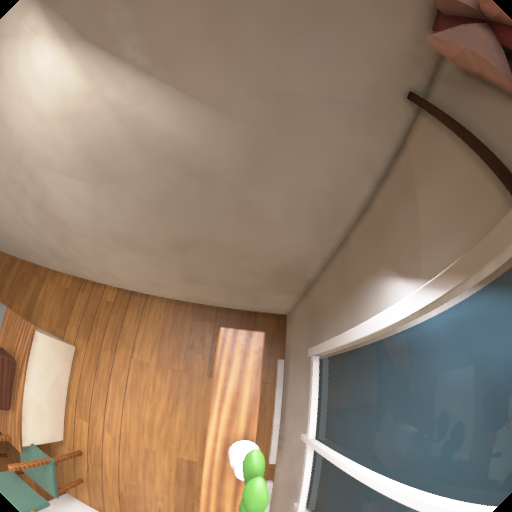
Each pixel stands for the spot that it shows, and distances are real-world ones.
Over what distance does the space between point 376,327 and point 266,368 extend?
1427 millimetres

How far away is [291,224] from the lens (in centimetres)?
88.5

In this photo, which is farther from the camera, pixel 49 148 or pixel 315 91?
pixel 49 148

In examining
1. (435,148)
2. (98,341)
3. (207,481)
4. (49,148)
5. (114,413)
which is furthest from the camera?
(98,341)

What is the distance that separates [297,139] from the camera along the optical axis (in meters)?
0.559

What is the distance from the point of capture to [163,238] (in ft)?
3.449

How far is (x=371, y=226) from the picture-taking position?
692 millimetres

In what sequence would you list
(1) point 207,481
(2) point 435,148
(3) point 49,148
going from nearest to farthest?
(2) point 435,148 < (1) point 207,481 < (3) point 49,148

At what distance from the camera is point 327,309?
3.301 feet

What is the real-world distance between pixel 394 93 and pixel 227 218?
2.568 feet

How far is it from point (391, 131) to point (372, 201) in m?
0.284

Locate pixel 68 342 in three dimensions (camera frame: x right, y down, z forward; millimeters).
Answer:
(-1934, 892, 1422)

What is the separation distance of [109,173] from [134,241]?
0.500 metres

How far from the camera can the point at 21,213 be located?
0.894m

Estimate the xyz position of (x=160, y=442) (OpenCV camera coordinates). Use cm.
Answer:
(-80.0, 156.2, 113.4)

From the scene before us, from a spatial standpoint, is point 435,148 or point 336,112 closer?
point 435,148

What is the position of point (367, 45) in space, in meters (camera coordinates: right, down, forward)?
(0.276, -0.521, 0.276)

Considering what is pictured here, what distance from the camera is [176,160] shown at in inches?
25.54

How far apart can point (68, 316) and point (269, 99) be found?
2.575 metres

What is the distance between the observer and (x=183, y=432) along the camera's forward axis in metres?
1.228

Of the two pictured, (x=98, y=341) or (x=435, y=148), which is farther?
(x=98, y=341)

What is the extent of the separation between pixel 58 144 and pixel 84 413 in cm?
217.2

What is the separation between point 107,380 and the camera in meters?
1.339
